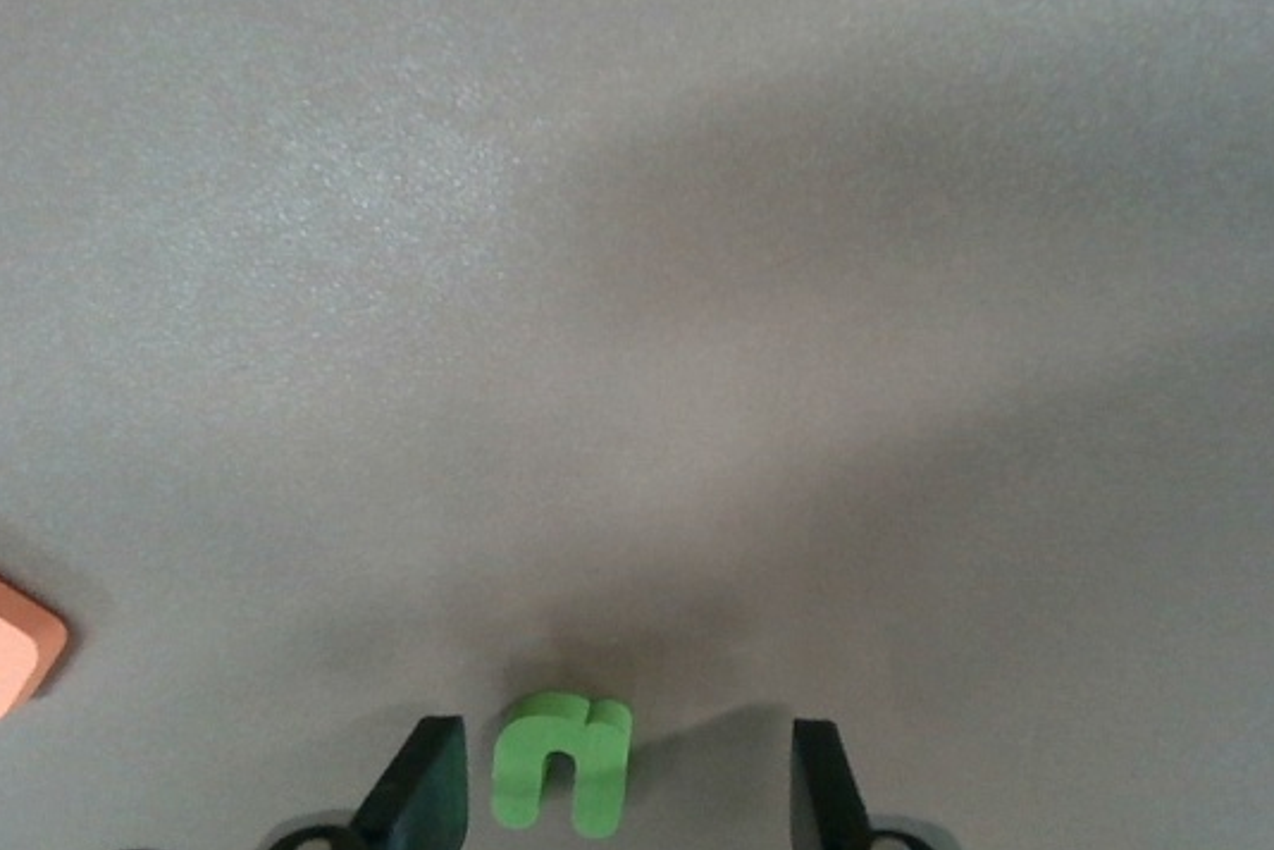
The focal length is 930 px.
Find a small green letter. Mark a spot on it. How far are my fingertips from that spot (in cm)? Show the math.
Where the fingertips would meet: pixel (624, 797), depth ≈ 16.4 cm
Small green letter: pixel (549, 722), depth ≈ 16.0 cm
Forward = object depth - fingertip depth = 16.0 - 16.4 = -0.4 cm
Right of the fingertips ≈ -1.3 cm
Down from the fingertips ≈ -1.5 cm
Straight-line distance = √(forward² + right² + down²) = √((-0.4)² + (-1.3)² + (-1.5)²) = 2.0 cm
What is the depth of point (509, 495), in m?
0.158
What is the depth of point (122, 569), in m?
0.164
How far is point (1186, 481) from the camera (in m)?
0.154
